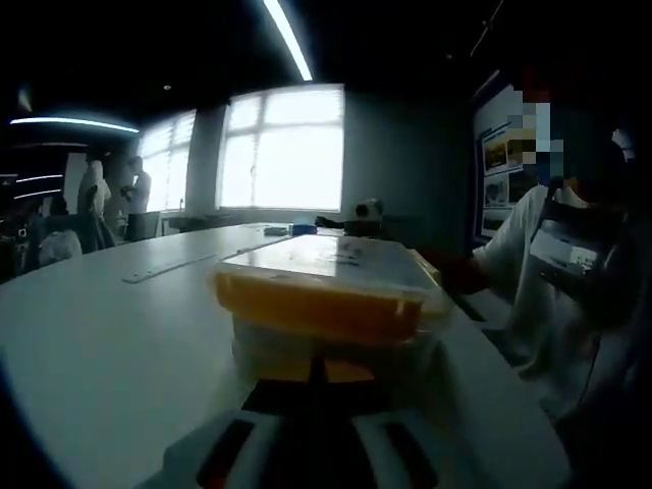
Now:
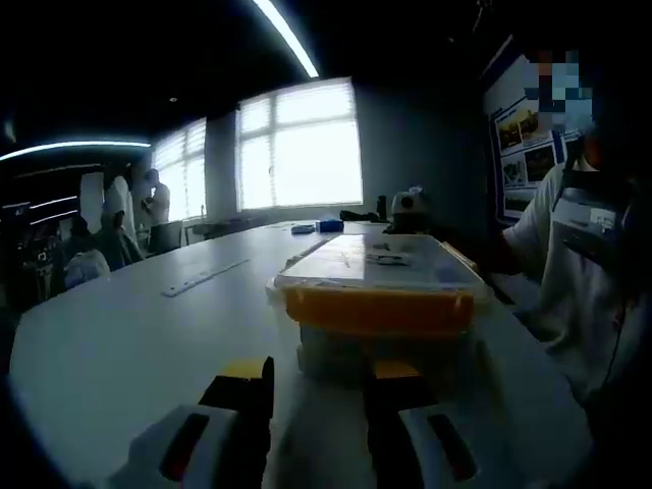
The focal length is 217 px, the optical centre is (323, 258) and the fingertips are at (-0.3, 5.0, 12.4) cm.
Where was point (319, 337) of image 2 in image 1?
[251, 330]
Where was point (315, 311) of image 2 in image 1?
[242, 299]
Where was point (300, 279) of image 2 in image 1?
[236, 267]
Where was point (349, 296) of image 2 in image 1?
[277, 287]
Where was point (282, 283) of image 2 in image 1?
[219, 270]
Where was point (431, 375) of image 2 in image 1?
[386, 382]
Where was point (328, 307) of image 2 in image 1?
[254, 296]
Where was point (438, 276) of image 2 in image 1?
[387, 278]
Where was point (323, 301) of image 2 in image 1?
[250, 289]
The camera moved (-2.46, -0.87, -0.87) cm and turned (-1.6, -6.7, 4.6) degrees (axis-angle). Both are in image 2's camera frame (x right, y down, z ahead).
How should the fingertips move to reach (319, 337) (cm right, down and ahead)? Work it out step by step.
Same point in image 1: (251, 330)
Lens distortion: too large to triangulate
Depth by eye ≈ 15.9 cm
Right of the camera ≈ -0.3 cm
Down from the camera ≈ 6.1 cm
Offset = (right, down, depth) - fingertips = (-0.3, 6.1, 15.9) - (-0.3, 5.0, 12.4) = (0.0, 1.1, 3.5) cm
Between the fingers? no
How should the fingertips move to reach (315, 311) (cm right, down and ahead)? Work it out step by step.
Same point in image 1: (242, 299)
Lens distortion: too large to triangulate
Depth by eye ≈ 13.7 cm
Right of the camera = (x - centre x) × depth / focal length = (315 - 323) × 13.7 / 217 = -0.5 cm
Down from the camera = (y - centre y) × depth / focal length = (311 - 258) × 13.7 / 217 = 3.3 cm
Offset = (right, down, depth) - fingertips = (-0.5, 3.3, 13.7) - (-0.3, 5.0, 12.4) = (-0.2, -1.7, 1.3) cm
Between the fingers? maybe
